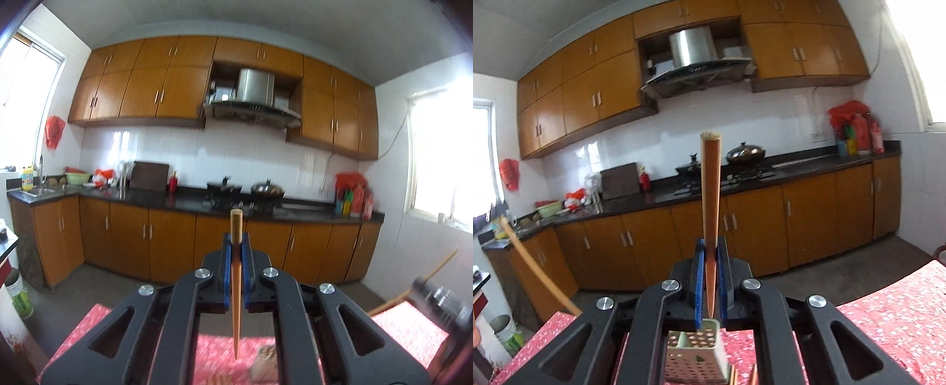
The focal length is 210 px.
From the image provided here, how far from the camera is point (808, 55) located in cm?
131.3

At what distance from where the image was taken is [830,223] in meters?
1.366

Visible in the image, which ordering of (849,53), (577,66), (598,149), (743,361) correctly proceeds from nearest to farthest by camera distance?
1. (743,361)
2. (849,53)
3. (577,66)
4. (598,149)

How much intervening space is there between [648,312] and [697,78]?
1687mm

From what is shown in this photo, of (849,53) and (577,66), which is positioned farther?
(577,66)

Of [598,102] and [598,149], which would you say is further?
[598,149]

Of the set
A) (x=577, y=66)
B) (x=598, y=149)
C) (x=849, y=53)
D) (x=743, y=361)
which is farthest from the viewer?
(x=598, y=149)

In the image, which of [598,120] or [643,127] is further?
[643,127]

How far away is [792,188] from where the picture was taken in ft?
4.373

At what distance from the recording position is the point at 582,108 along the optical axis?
1.489 m

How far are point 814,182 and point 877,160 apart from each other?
61.6 centimetres

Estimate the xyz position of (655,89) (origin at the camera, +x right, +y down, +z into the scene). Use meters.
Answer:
(-0.428, -0.804, 1.484)

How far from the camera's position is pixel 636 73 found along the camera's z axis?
4.648ft

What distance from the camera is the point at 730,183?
56.26 inches

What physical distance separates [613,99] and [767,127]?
1.348m

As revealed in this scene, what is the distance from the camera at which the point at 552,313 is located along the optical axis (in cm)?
116.5

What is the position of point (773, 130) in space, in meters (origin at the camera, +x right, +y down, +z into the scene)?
(0.584, -0.562, 1.805)

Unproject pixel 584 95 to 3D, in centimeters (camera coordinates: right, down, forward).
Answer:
(-108.5, -84.1, 146.5)

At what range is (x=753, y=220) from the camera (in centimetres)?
138.8

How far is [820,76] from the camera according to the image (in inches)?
53.51

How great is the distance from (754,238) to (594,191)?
1.563 m

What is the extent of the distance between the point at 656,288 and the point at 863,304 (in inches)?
20.66

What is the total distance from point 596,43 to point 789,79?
1.727 meters
